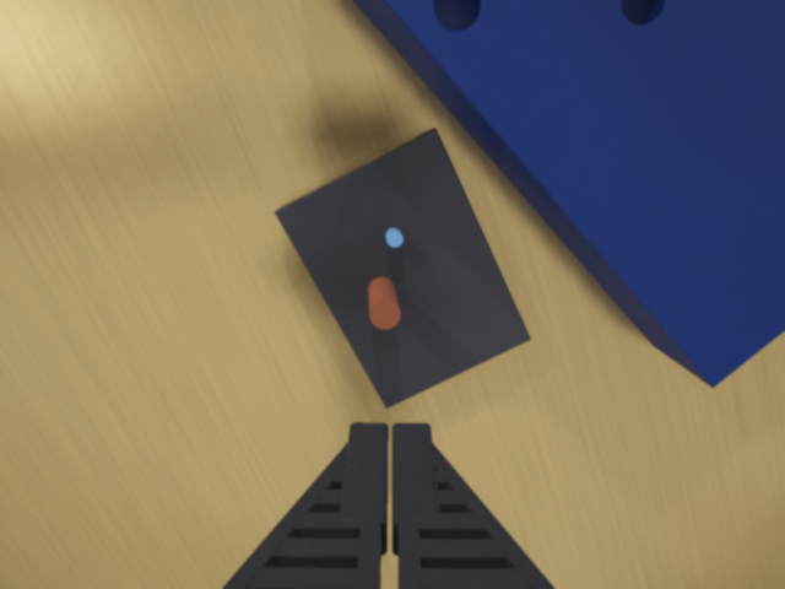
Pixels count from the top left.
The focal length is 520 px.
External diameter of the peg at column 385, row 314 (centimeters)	0.8 centimeters
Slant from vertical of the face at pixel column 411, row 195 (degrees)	90°
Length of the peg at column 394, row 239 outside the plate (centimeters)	0.6 centimeters
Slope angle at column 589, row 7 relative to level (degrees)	0°
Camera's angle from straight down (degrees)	17°
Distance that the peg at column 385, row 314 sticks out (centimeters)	2.4 centimeters
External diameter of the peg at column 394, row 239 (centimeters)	0.5 centimeters
